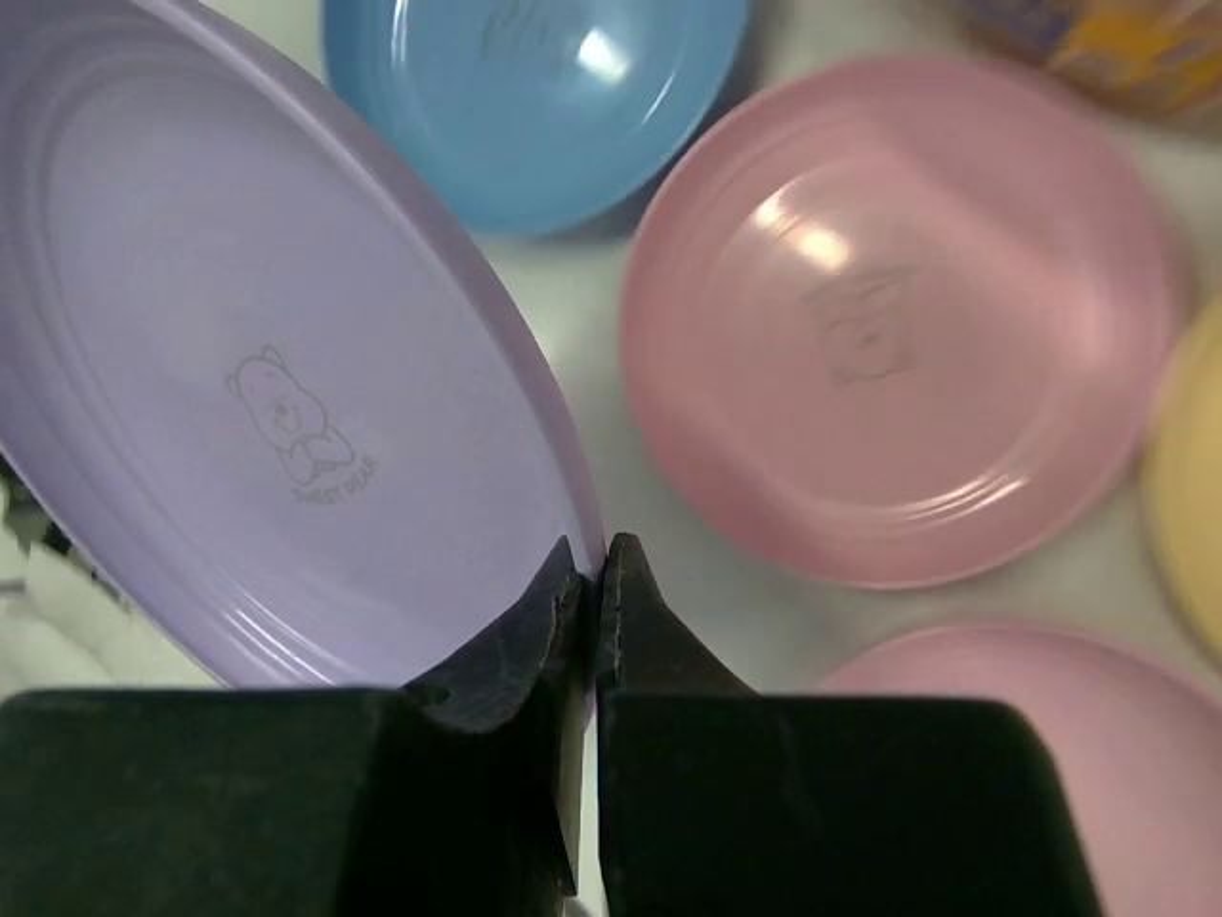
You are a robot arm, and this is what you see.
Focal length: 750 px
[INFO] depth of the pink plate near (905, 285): 31 centimeters
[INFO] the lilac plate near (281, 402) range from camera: 18 centimeters
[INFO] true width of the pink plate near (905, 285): 22 centimeters
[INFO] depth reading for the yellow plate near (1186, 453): 28 centimeters
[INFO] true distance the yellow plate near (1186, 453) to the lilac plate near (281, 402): 31 centimeters
